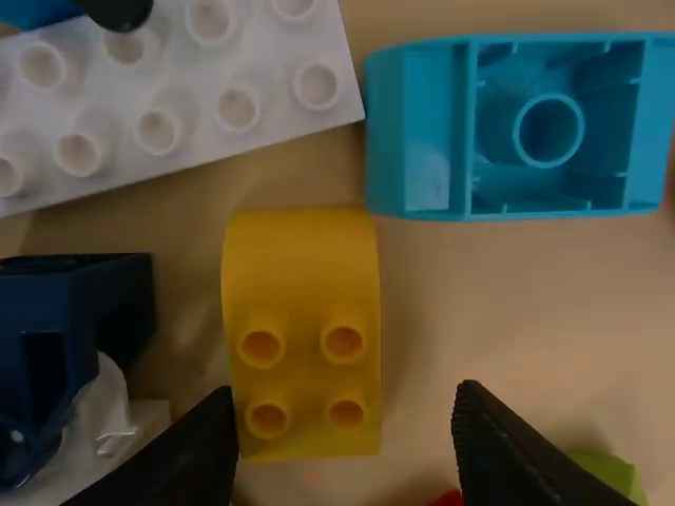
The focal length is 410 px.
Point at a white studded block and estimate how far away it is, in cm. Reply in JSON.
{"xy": [159, 120], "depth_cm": 8.1}
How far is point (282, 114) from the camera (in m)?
0.08
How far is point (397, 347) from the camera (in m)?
0.11
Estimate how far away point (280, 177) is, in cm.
9.7
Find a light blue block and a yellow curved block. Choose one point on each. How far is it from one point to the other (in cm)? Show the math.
Light blue block: at (422, 131), depth ≈ 7.6 cm
Yellow curved block: at (301, 246), depth ≈ 8.5 cm
Difference across the image ≈ 3.1 cm
Depth difference = 8.5 - 7.6 = 0.9 cm
Straight-line distance = √(difference across the image² + depth difference²) = √(3.1² + 0.9²) = 3.2 cm
